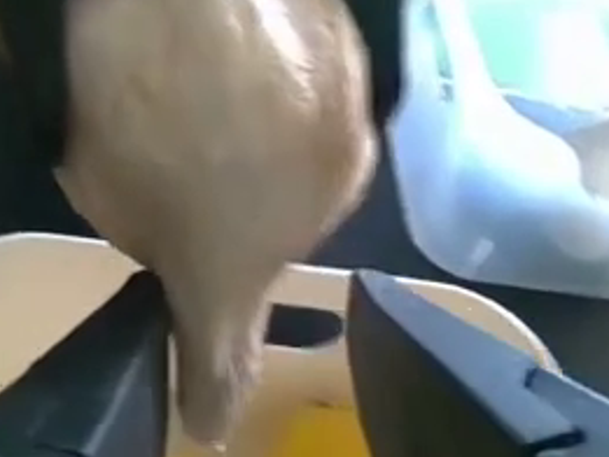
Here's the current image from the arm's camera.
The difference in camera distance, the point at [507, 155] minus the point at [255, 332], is 0.149 m.
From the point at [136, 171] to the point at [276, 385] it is 0.125 m.
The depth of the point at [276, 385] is 0.206 m.
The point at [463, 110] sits 0.260 m from the camera.
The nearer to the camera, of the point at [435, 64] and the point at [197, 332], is the point at [197, 332].
